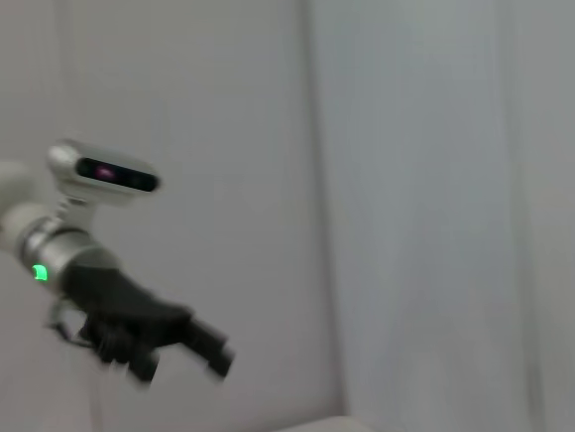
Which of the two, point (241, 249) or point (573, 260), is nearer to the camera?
point (573, 260)

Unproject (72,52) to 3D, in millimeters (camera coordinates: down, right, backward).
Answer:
(-221, -289, -812)

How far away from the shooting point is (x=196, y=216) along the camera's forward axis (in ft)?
2.900

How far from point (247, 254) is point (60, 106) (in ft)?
1.100

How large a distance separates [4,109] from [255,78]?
351 mm

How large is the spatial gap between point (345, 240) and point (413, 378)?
231 millimetres

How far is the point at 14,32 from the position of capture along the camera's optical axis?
78.6 cm

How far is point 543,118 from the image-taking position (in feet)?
1.909

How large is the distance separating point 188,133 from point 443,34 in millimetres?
381

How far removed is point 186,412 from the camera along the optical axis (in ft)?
2.910

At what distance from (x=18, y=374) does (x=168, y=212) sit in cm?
28.6

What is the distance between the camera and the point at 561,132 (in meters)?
0.565

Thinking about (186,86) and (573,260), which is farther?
(186,86)

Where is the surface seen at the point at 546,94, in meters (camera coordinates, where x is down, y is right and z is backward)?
(-0.115, 0.246, -0.576)

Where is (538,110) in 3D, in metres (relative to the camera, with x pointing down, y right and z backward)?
(-0.102, 0.243, -0.586)

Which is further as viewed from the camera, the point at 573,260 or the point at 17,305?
the point at 17,305

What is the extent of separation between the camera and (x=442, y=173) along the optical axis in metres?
0.720

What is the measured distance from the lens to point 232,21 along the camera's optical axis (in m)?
0.895

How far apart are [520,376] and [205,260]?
1.496ft

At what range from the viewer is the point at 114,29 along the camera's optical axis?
831 mm

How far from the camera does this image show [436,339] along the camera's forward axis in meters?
0.762
